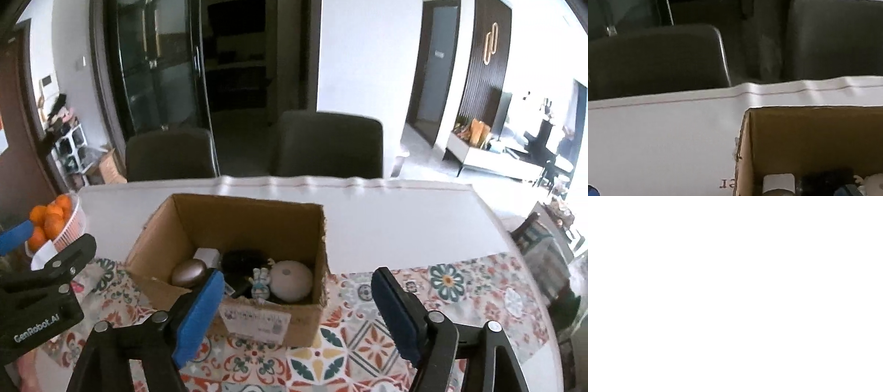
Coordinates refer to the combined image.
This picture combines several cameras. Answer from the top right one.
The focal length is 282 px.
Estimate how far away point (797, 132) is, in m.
0.333
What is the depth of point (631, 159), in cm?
49.9
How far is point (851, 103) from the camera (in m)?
0.529
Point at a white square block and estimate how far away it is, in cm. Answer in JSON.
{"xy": [777, 183], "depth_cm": 36.9}
